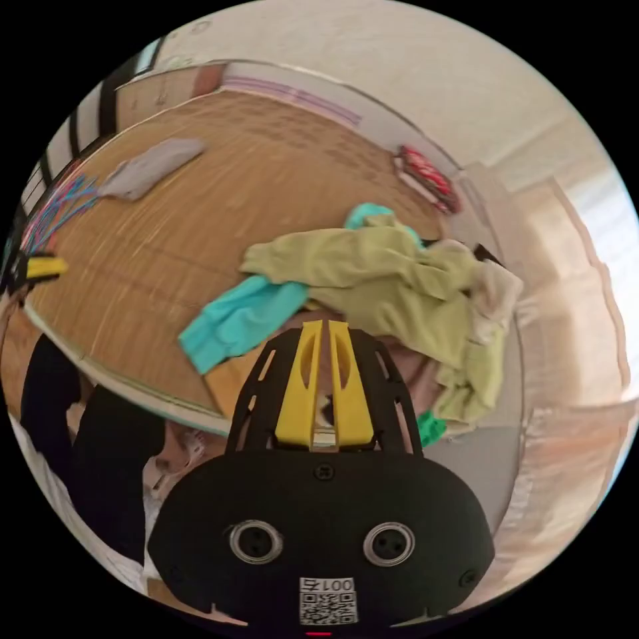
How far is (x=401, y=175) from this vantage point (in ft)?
3.624

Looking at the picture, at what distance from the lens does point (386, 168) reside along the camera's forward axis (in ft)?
3.505

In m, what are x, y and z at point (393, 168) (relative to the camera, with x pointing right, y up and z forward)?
(0.576, 1.250, 1.138)

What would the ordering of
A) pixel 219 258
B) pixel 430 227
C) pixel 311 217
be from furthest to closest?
pixel 430 227 > pixel 311 217 > pixel 219 258

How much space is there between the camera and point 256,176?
0.530 metres

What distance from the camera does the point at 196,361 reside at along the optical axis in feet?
1.012

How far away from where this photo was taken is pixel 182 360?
12.25 inches

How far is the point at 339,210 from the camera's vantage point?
65.4cm

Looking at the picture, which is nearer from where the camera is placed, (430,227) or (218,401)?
(218,401)

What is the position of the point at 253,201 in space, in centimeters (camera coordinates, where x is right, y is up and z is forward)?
(-21.3, 38.7, 49.7)

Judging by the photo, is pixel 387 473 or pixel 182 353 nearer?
pixel 387 473

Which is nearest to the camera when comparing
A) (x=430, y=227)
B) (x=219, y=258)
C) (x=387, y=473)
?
(x=387, y=473)

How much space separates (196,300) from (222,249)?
14.9cm

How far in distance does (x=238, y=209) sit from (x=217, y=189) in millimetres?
120

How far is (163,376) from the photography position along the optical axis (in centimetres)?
27.7

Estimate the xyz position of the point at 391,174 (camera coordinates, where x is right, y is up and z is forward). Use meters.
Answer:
(0.516, 1.096, 1.064)

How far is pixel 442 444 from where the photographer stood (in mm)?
1023

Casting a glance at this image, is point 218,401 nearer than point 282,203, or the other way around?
point 218,401

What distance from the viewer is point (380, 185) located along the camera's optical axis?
902 mm

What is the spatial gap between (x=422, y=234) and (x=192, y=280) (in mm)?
1115

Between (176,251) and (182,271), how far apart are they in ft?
0.211

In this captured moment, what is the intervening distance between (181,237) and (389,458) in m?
0.563

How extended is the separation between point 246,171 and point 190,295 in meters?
0.520
